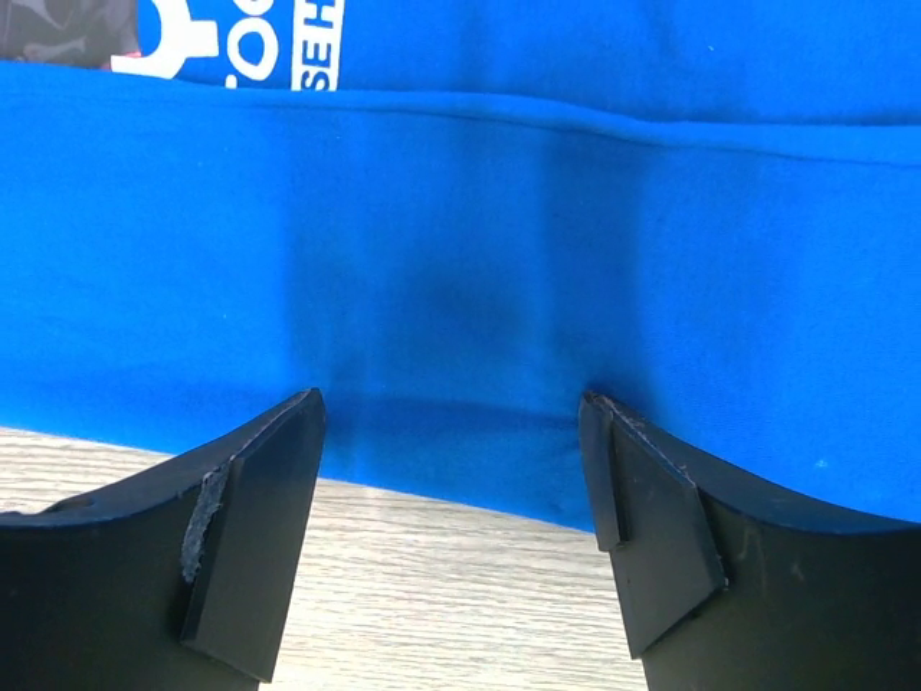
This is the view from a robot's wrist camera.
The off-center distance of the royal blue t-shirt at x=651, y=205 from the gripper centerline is 0.049 m to the right.
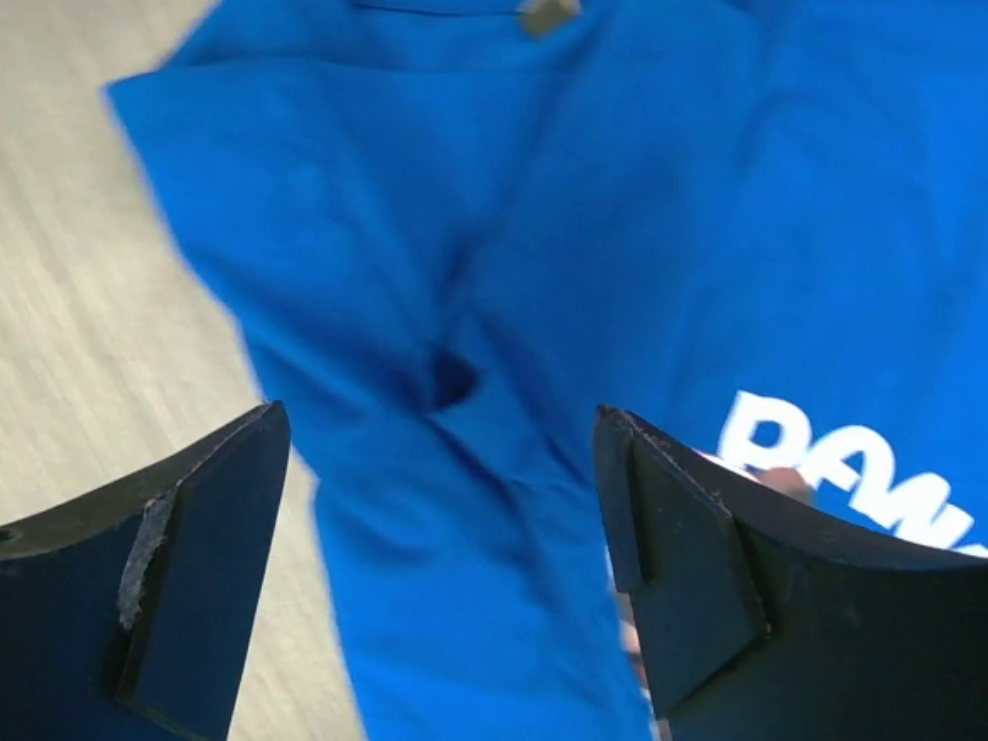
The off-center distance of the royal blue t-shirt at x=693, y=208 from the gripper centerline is 0.079 m to the right.
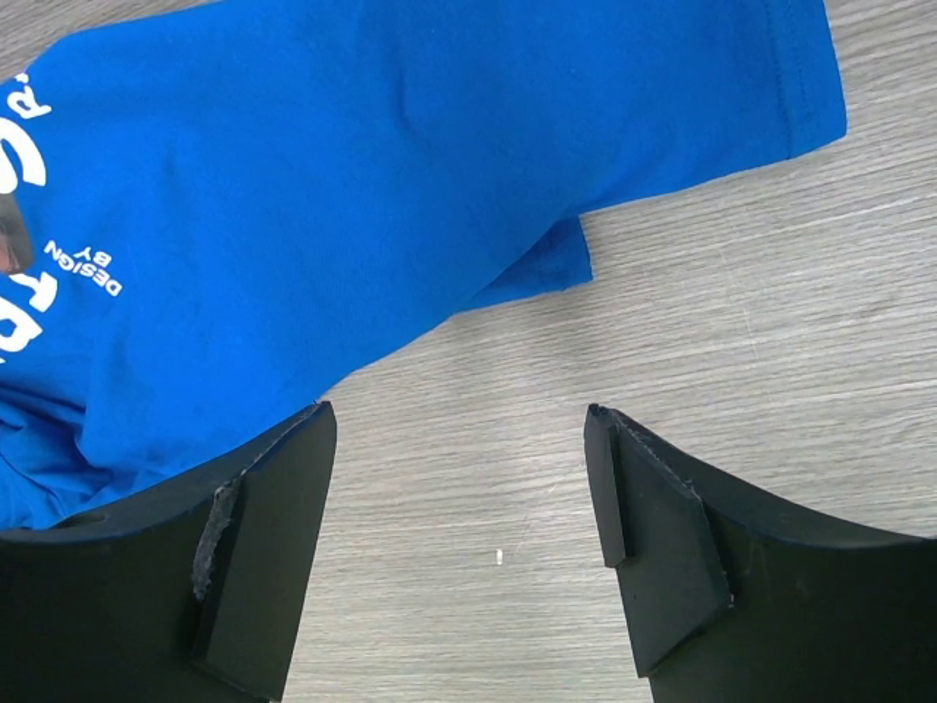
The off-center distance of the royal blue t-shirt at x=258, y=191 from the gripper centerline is 0.081 m to the left.
